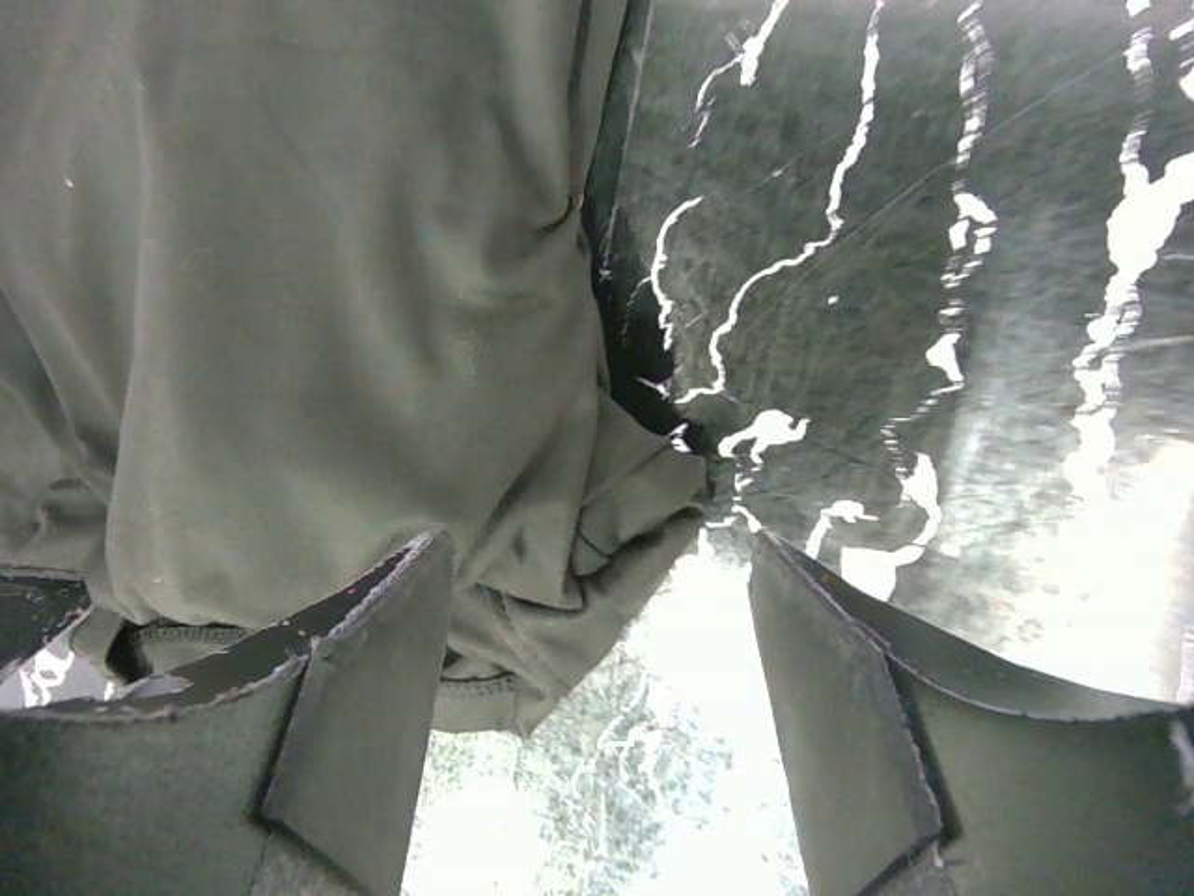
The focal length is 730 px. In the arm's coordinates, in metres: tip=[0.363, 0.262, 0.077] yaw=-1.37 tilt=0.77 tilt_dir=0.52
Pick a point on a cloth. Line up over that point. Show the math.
Cloth: pixel (301, 327)
Spot straight below the gripper: (644, 509)
Offset right in the picture ≈ -0.076 m
Offset up in the picture ≈ 0.047 m
Picture right, in the arm's axes = (cos(yaw), sin(yaw)) = (cos(-1.37), sin(-1.37)) = (0.199, -0.980)
Picture up, in the arm's axes = (-sin(yaw), cos(yaw)) = (0.980, 0.199)
Move = offset right · picture right + offset up · picture up = -0.076 · (0.199, -0.980) + 0.047 · (0.980, 0.199) = (0.031, 0.084) m
New position = tip + move = (0.363, 0.262) + (0.031, 0.084) = (0.394, 0.346) m
Length of the move = √(0.031² + 0.084²) = 0.090 m
Lined up already (within 0.02 m)? 0.090 ≥ 0.02, so no
